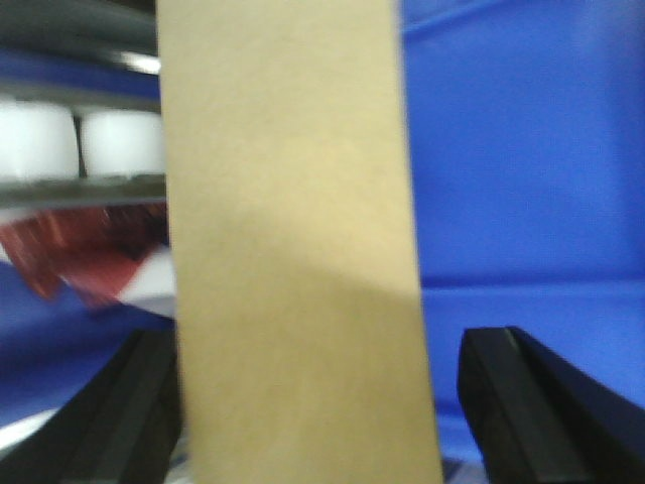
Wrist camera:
Q1. What's the distance between the box at column 292, row 252 and the surface at column 480, row 324? Roughly is fine. Don't use digits.
A1. twenty-one centimetres

Q2. Looking at this photo, what's the depth of the surface at column 271, row 166? Roughly is fine. Don't use digits.
A2. eleven centimetres

Q3. What's the camera's distance to the box at column 292, row 252? Roughly is fine. Don't use digits.
A3. ten centimetres

